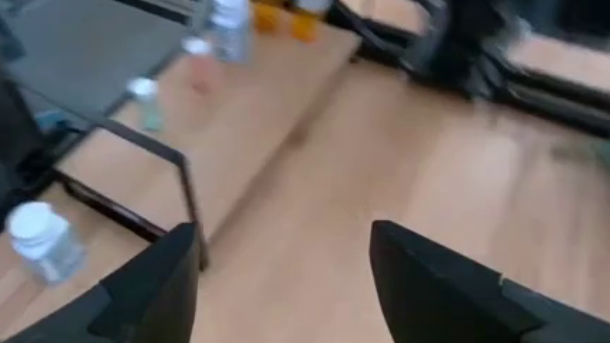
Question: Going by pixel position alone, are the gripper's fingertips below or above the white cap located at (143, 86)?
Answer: below

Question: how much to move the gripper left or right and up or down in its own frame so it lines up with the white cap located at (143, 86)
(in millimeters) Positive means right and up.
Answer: [-128, -37]

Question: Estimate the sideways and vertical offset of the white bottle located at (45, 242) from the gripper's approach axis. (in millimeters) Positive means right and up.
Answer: [-202, -160]

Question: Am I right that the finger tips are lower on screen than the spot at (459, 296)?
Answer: no

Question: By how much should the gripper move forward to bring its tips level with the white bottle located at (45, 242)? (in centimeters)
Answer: 27.6

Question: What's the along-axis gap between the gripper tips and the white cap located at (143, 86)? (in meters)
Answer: 0.402

